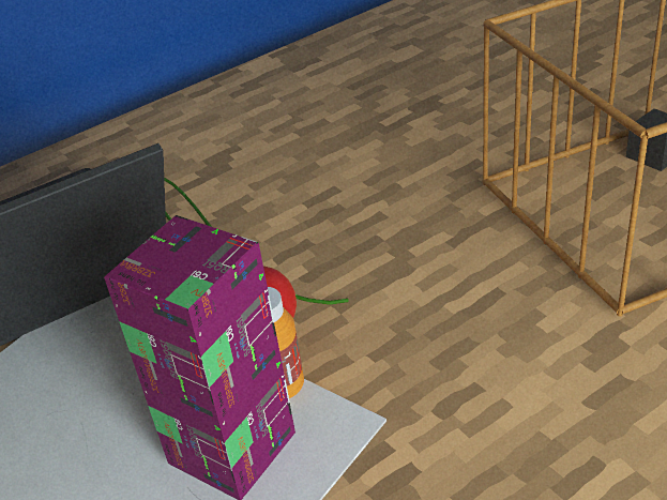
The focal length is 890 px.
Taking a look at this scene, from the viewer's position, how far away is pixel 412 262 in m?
0.85

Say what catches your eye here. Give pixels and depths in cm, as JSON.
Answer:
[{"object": "box", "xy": [206, 351], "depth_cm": 55.9}, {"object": "cube", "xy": [661, 145], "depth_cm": 90.1}]

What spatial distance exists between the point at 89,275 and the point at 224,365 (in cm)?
26.4

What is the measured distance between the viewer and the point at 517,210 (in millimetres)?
880

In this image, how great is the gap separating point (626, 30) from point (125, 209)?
74.0cm

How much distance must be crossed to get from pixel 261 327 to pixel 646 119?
1.697ft

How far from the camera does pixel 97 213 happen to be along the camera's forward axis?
71.6 cm

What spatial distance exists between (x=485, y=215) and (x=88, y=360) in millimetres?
406

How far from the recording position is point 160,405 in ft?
2.07

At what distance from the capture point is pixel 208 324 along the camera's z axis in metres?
0.55

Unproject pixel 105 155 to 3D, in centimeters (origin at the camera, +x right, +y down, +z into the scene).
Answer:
(-27.2, -11.2, 105.3)

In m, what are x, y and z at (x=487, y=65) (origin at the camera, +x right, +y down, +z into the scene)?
(0.145, -0.173, 0.844)

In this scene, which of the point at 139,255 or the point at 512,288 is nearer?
the point at 139,255

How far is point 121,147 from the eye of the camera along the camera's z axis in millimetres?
1065

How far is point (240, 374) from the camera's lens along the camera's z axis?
1.975ft

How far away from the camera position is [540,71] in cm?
110.3
